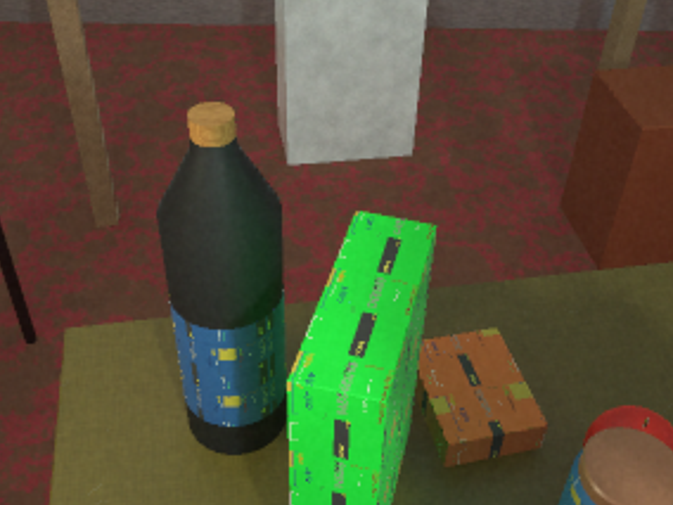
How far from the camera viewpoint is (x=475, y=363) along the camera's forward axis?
0.75 m

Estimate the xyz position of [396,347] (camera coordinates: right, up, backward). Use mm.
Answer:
(36, -56, -491)

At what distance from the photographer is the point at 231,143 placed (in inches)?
21.37

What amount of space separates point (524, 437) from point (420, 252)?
239 mm

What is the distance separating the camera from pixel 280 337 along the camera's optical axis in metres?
0.66

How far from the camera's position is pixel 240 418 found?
677 millimetres

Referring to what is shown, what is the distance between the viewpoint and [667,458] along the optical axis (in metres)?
0.56

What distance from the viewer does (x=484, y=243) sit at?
229.6cm

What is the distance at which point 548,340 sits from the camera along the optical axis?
81.8cm

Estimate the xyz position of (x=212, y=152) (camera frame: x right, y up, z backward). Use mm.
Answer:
(-81, 64, -539)

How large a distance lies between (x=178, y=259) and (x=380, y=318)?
0.506ft

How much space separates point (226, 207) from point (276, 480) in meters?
0.26

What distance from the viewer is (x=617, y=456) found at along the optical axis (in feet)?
1.84
